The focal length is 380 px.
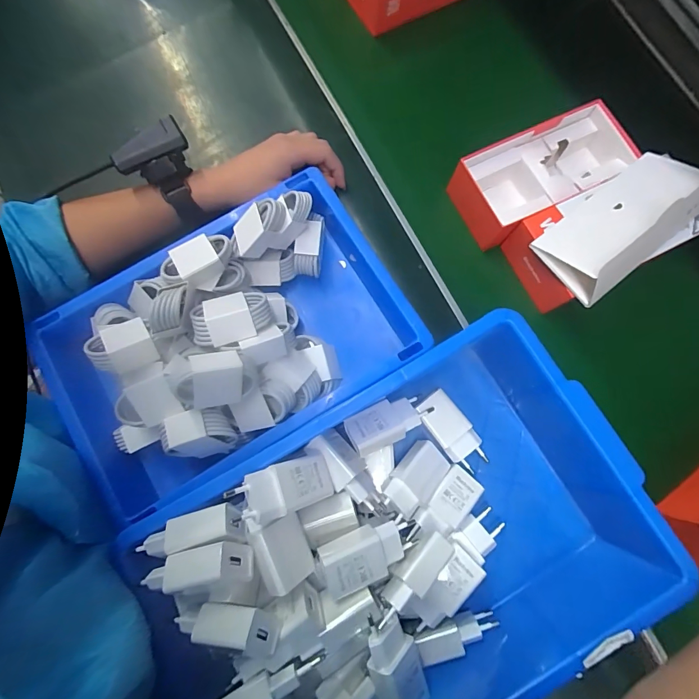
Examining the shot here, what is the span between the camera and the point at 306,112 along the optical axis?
0.464 meters

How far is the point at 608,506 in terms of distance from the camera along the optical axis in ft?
1.032

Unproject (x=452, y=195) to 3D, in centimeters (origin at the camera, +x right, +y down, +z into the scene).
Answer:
(11.5, -17.3, 42.8)

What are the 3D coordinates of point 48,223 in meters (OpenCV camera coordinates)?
(-0.286, -0.120, 0.362)

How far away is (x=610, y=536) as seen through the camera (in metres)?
0.337

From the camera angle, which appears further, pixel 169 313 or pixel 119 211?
pixel 119 211

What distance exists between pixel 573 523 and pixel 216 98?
606mm

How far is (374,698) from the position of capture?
0.283m

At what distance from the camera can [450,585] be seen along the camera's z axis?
1.032ft

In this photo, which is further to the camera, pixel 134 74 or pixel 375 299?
pixel 134 74

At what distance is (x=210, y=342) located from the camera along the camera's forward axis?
31.3 centimetres

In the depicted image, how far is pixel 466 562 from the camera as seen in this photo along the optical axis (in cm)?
31.9

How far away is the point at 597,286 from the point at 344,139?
32.0 centimetres

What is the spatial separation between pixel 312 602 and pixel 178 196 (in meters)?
0.387

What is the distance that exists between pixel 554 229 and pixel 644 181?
98 mm

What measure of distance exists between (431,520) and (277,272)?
0.275 meters

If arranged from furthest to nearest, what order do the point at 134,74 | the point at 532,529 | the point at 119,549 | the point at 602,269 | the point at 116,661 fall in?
1. the point at 134,74
2. the point at 532,529
3. the point at 602,269
4. the point at 119,549
5. the point at 116,661

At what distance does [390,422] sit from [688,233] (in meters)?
0.353

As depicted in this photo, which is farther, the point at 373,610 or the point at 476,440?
the point at 476,440

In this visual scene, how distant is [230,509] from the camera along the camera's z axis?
0.912 feet

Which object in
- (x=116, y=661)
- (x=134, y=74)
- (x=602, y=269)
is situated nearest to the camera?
(x=116, y=661)

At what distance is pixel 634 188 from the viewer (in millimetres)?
371

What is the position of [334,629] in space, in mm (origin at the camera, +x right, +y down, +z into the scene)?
(-11, 206, 281)
